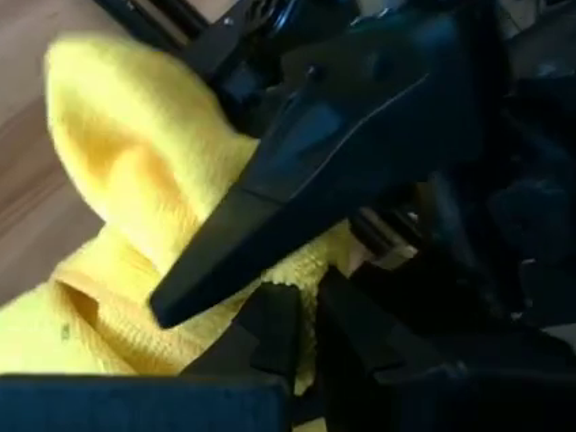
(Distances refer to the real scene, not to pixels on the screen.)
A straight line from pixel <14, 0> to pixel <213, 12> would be 0.203 metres long.
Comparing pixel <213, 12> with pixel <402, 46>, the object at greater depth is pixel <213, 12>.
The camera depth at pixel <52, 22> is 0.378 metres.
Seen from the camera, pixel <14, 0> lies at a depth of 0.364 metres.
